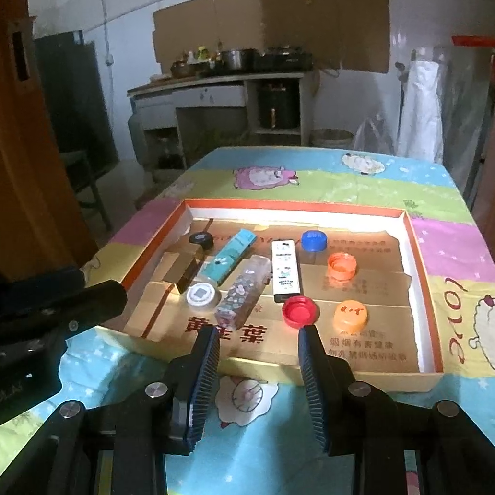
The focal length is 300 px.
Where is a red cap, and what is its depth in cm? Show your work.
Location: (299, 309)
Edges: (283, 317), (316, 305)
Apparent span = √((316 - 283)² + (317 - 305)²) = 35 px
Real span ≈ 3.2 cm
Depth = focal length · real span / apparent span = 300 · 3.2 / 35 = 27.4 cm
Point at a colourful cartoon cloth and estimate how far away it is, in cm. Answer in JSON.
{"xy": [256, 485], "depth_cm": 15.6}
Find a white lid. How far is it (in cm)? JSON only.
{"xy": [200, 294], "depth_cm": 28.3}
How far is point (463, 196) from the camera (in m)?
1.091
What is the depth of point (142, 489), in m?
0.043
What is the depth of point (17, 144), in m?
0.234
